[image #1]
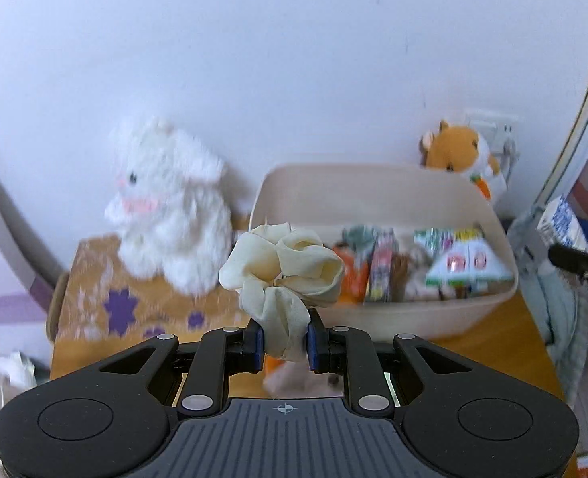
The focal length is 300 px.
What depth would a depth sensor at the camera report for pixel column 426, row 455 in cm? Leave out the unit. 4.0
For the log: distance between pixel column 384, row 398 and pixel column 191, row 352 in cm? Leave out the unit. 6.4
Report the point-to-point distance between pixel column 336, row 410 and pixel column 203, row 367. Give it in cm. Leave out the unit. 4.0
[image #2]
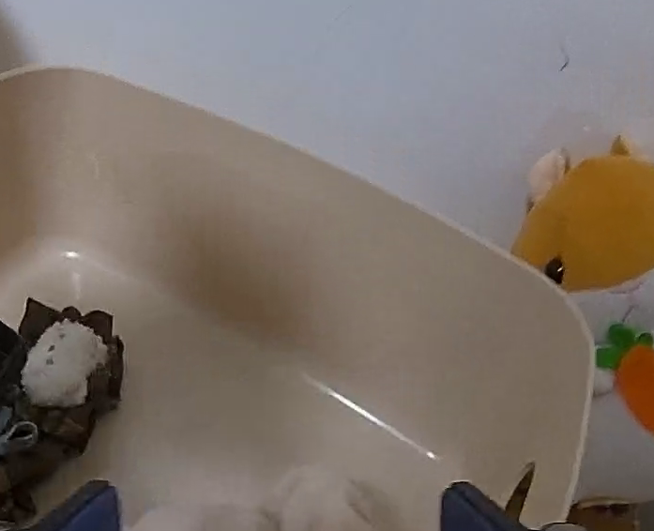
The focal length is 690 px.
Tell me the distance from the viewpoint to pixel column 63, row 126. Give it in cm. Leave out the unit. 33.2
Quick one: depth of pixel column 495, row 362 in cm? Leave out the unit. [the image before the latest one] 29.0
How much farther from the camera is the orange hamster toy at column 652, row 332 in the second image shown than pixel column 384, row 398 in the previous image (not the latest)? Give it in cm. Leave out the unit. 20.9
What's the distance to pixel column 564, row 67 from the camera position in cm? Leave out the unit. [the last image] 31.2
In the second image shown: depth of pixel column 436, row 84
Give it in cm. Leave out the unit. 33.5
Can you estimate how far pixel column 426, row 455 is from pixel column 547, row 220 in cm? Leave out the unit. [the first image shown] 44.3
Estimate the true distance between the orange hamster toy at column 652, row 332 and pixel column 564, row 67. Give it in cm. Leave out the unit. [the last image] 13.0
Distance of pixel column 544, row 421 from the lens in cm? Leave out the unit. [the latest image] 25.0
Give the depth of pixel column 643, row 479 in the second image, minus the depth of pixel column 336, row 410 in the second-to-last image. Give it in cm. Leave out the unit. 23.0
